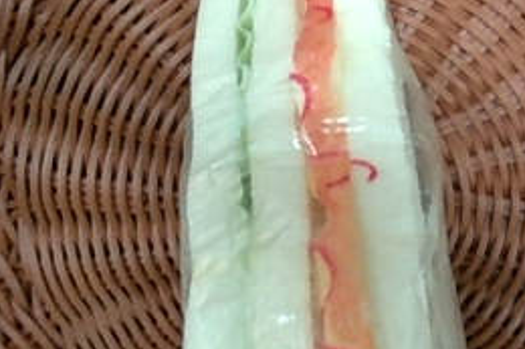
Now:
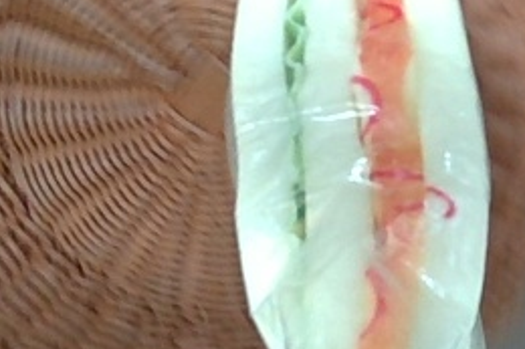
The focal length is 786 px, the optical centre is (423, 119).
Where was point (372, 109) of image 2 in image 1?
moved
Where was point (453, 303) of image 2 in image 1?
moved
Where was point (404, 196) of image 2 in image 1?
moved
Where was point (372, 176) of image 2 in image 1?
moved
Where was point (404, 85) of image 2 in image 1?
moved
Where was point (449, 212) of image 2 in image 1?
moved
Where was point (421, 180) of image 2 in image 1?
moved
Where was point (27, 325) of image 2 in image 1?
out of view
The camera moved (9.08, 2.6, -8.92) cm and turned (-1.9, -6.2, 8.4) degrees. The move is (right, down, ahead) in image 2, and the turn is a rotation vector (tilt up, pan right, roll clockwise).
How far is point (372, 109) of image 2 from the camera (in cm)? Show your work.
Same point in image 1: it moved, so can't triangulate
Depth ≈ 14.5 cm
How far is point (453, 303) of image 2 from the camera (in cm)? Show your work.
Same point in image 1: it moved, so can't triangulate
Depth ≈ 13.2 cm
